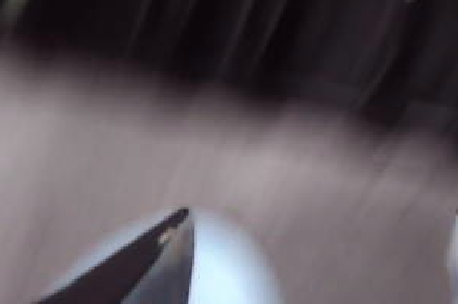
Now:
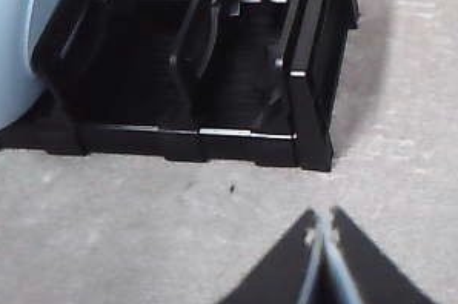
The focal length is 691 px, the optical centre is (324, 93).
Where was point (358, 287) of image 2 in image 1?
on the gripper
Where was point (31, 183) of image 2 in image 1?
[221, 157]
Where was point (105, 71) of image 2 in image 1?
[288, 45]
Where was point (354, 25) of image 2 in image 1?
out of view
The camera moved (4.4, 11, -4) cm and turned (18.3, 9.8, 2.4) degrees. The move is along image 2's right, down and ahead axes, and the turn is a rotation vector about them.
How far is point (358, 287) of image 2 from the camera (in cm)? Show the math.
Match in image 1: it moves with the camera, so can't triangulate
Depth ≈ 9.6 cm
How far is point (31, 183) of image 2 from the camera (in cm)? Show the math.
Match in image 1: (221, 157)
Lens distortion: small
With the camera's turn undone = (221, 157) rotated by (-18.3, -9.8, -2.4) degrees = (88, 411)
Shift in y = 411 - 183 = 228 px
Pixels from centre = 411 - 93 = 318 px
Depth = (focal length × move down - pixels from centre × move ahead) / shift = (691 × 11 - 318 × (-4)) / 228 = (7601 - (-1272)) / 228 = 8873 / 228 = 38.9 cm
